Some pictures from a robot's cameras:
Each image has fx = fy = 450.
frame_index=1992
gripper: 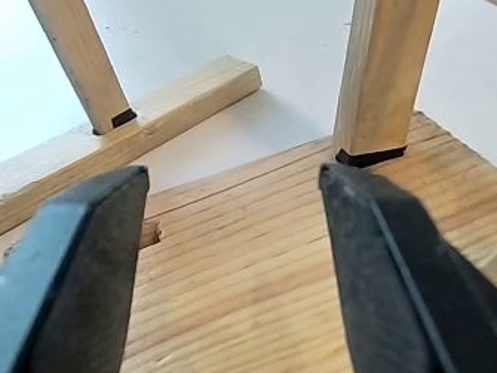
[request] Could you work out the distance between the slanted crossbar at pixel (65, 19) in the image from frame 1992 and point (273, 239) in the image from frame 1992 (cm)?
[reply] 14.9 cm
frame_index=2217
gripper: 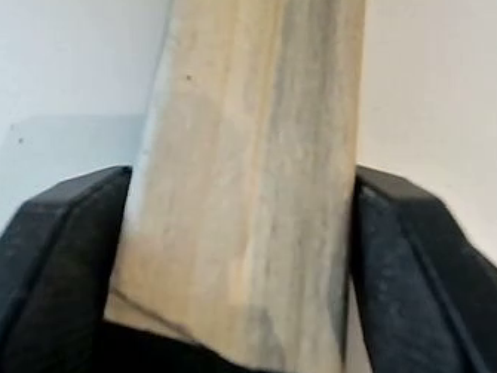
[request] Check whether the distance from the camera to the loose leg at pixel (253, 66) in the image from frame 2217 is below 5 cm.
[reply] no
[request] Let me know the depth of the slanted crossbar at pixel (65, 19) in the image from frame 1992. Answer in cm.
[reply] 22.0 cm
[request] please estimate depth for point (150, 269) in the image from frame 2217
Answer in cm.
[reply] 8.2 cm
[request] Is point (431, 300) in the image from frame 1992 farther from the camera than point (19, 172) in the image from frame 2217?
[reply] no
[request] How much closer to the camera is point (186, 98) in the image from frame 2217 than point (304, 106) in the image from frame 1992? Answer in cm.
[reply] 20.4 cm
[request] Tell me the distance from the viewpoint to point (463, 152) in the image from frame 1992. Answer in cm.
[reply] 22.8 cm
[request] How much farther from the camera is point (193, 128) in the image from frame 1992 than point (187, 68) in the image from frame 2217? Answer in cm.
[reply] 19.7 cm
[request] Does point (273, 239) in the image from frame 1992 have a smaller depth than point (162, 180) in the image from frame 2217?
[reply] no
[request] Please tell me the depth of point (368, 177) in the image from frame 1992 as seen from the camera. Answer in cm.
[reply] 9.1 cm
